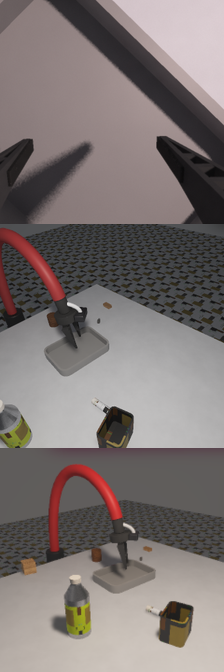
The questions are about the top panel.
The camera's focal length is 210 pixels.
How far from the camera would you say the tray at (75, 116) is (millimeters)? ~163 millimeters
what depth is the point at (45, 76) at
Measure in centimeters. ~15.7 centimeters
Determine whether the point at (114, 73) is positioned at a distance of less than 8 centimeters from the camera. no
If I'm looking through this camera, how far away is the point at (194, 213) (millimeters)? ~183 millimeters
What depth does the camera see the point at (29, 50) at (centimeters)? ~15.4 centimeters
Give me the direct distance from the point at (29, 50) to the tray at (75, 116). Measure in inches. ~2.5 inches
